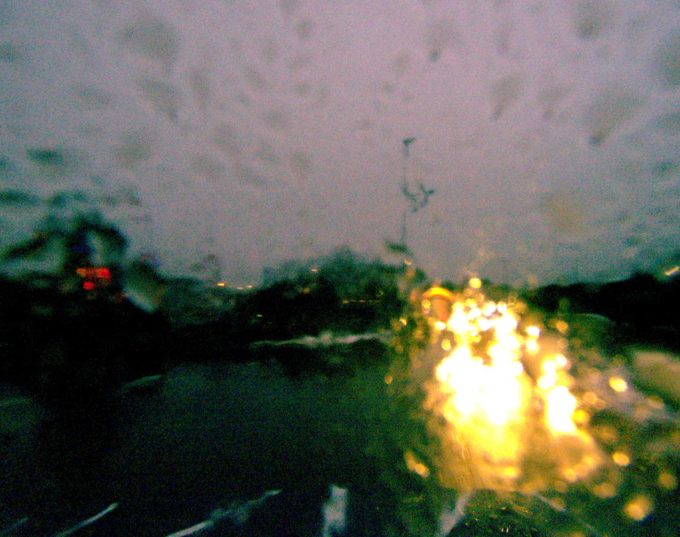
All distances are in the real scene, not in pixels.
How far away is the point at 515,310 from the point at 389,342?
44.3 ft

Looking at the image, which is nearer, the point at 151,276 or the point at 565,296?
the point at 151,276

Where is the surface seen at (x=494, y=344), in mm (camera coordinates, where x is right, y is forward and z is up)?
(5951, 14418, -2940)

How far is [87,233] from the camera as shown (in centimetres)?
1420

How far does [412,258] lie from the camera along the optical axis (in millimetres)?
18254

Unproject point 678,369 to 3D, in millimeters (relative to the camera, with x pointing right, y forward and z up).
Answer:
(5727, 6285, -1709)

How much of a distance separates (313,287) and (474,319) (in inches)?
685

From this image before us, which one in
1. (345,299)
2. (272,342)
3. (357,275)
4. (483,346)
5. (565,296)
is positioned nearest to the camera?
(272,342)

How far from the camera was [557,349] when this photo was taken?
17900 millimetres

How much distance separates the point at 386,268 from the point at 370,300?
1536cm

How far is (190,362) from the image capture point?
41.1 feet

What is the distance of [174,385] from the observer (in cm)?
767

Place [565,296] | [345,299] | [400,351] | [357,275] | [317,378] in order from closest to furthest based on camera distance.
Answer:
1. [317,378]
2. [400,351]
3. [345,299]
4. [357,275]
5. [565,296]

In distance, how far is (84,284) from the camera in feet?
44.9

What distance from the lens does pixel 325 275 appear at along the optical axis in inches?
1272

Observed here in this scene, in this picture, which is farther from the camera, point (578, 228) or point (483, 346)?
point (578, 228)

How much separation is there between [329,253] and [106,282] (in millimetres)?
18658

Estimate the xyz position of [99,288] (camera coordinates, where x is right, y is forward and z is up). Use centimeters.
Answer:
(-918, 1447, -79)

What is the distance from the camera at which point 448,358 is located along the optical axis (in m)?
10.6

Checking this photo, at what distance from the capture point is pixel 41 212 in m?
77.6

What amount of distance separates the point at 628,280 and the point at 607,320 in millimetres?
4130

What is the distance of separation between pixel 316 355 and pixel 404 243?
6.76m

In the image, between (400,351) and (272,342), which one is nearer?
(272,342)
